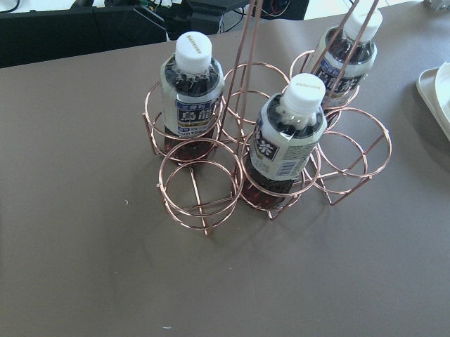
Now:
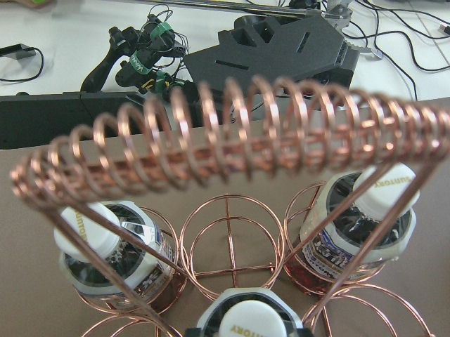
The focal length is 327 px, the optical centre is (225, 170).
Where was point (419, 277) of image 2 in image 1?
[374, 130]
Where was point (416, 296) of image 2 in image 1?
[373, 141]
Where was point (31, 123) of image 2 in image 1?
[42, 40]
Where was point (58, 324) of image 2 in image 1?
[113, 188]
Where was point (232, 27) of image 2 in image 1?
out of view
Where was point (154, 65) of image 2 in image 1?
out of view
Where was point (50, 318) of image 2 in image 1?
[105, 184]
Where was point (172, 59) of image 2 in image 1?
out of view
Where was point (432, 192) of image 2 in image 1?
[379, 74]
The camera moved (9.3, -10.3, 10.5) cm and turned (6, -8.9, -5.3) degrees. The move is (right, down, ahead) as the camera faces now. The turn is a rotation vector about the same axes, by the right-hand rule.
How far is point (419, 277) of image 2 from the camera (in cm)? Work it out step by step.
Match in image 1: (374, 130)
Lens distortion: small
Without the rotation = (374, 130) rotated by (-6, 8.9, 5.3) degrees = (441, 180)
Shift in y = 180 - 277 = -97 px
Pixels from centre = 180 - 170 = 10 px
Depth = (focal length * move down - pixels from centre * move ahead) / shift = (327 * (-10.3) - 10 * 10.5) / (-97) = (-3368.1 - 105) / (-97) = -3473.1 / (-97) = 35.8 cm
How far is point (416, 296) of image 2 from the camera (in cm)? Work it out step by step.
Match in image 1: (373, 141)
Lens distortion: small
Without the rotation = (373, 141) rotated by (-6, 8.9, 5.3) degrees = (440, 192)
Shift in y = 192 - 296 = -104 px
Pixels from centre = 192 - 170 = 22 px
Depth = (focal length * move down - pixels from centre * move ahead) / shift = (327 * (-10.3) - 22 * 10.5) / (-104) = (-3368.1 - 231) / (-104) = -3599.1 / (-104) = 34.6 cm
